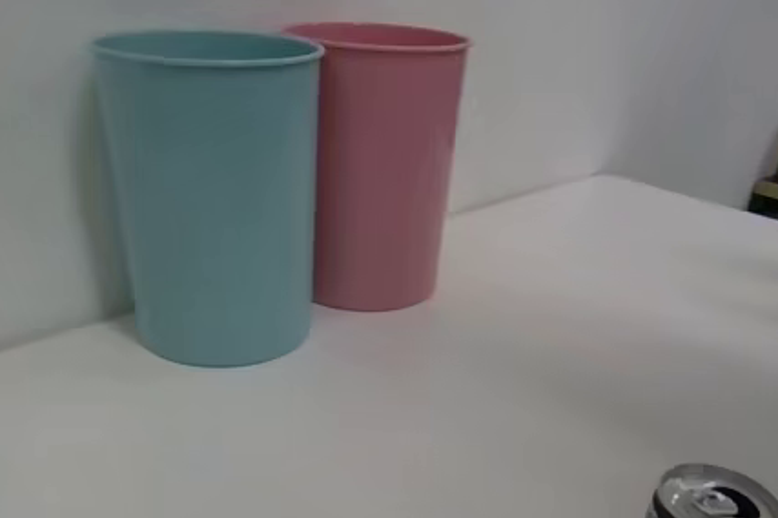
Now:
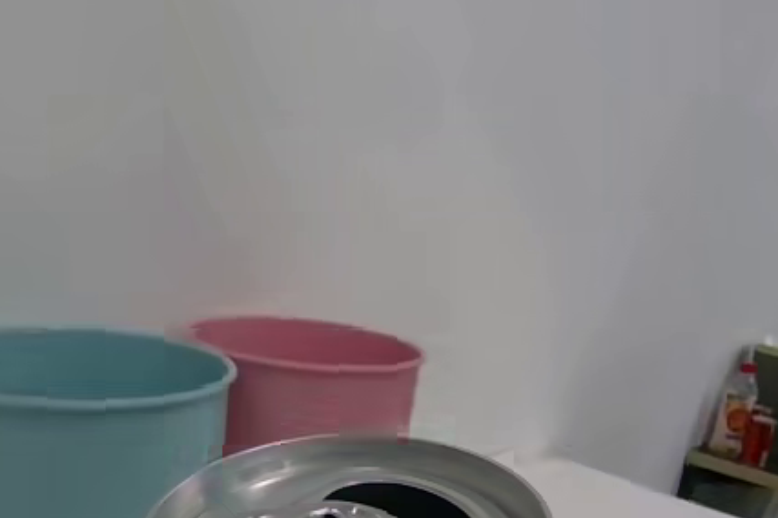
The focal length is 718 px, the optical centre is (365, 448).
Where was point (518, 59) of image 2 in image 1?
out of view
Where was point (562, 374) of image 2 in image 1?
[618, 88]
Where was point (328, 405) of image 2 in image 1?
[394, 80]
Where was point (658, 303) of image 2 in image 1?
[730, 9]
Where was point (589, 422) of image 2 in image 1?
[646, 140]
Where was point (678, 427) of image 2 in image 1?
[746, 153]
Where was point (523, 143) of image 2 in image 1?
out of view
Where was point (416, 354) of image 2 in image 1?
[464, 40]
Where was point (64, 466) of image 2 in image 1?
[216, 109]
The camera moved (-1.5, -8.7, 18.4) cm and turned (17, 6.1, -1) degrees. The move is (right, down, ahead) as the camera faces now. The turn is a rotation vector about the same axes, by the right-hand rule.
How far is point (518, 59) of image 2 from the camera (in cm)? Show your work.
Same point in image 1: out of view, so can't triangulate
Depth by eye ~ 69.6 cm
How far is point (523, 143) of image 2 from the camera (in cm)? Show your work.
Same point in image 1: out of view, so can't triangulate
Depth by eye ~ 74.7 cm
